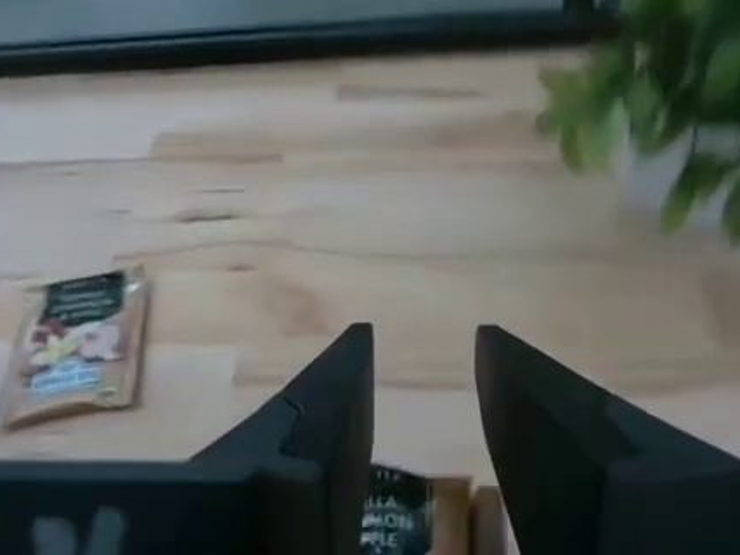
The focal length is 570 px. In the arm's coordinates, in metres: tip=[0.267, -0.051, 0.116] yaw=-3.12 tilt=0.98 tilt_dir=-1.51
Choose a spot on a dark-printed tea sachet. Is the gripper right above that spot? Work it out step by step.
Dark-printed tea sachet: pixel (387, 514)
Where the gripper would land: (423, 496)
Error right in the image ~ -0.010 m
Error up in the image ~ -0.018 m
Image right, in the arm's axes = (cos(yaw), sin(yaw)) = (cos(-3.12), sin(-3.12)) = (-1.000, -0.022)
Image up, in the arm's axes = (-sin(yaw), cos(yaw)) = (0.022, -1.000)
Move = error right * image right + error up * image up = -0.010 * (-1.000, -0.022) + (-0.018) * (0.022, -1.000) = (0.010, 0.018) m
New position = tip + move = (0.267, -0.051) + (0.010, 0.018) = (0.277, -0.033) m
Distance to move = sqrt(0.010**2 + 0.018**2) = 0.021 m
Lined up (within 0.02 m)? 0.021 >= 0.02, so no
